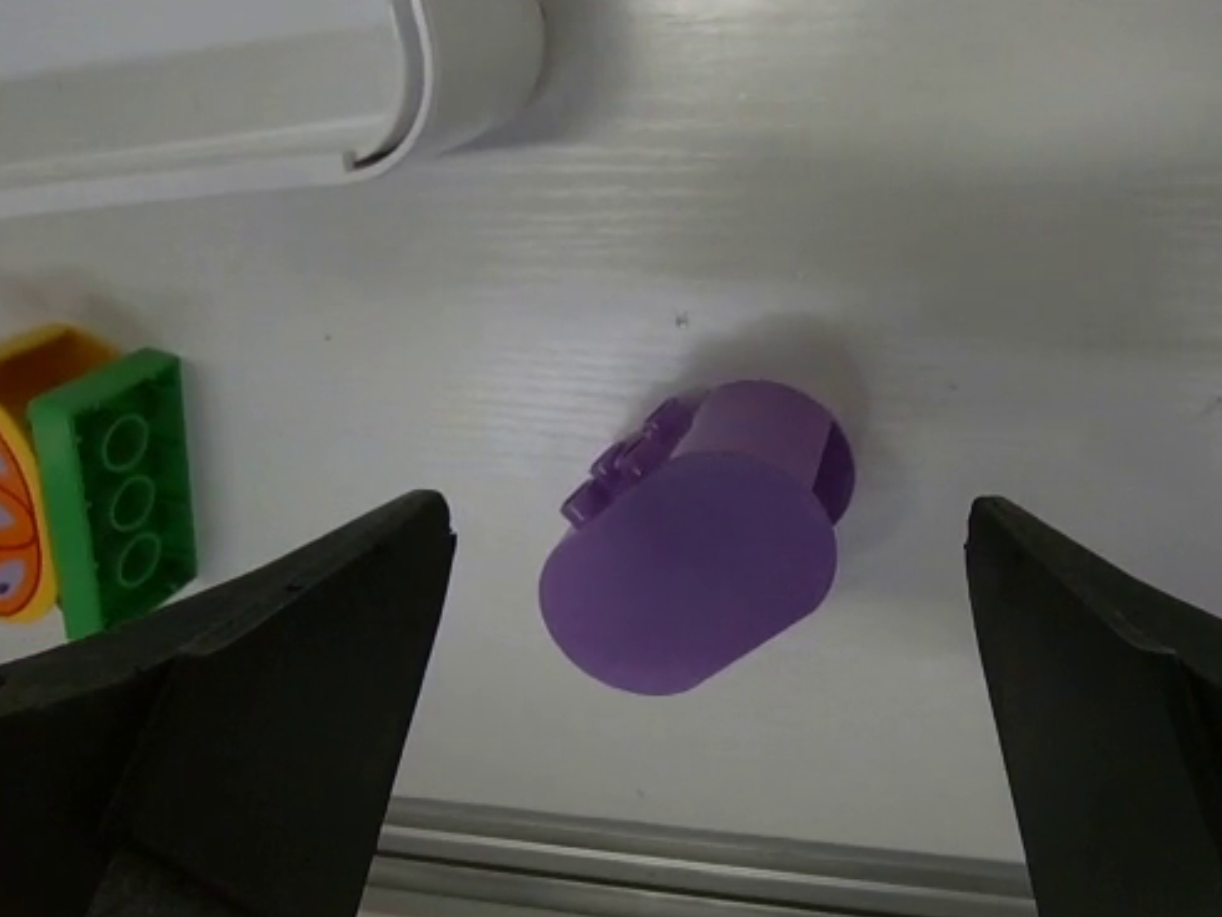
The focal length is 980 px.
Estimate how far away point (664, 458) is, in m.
0.174
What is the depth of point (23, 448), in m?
0.201
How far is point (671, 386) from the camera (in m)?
0.198
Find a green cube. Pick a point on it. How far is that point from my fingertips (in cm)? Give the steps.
Where the fingertips would meet: pixel (703, 518), depth ~ 14.9 cm
Green cube: pixel (105, 431), depth ~ 20.8 cm
Ahead = object depth - fingertip depth = 20.8 - 14.9 = 5.9 cm
Right of the fingertips ~ -13.1 cm
Down from the fingertips ~ -1.1 cm
Straight-line distance = sqrt(ahead**2 + right**2 + down**2) = sqrt(5.9**2 + (-13.1)**2 + (-1.1)**2) = 14.4 cm
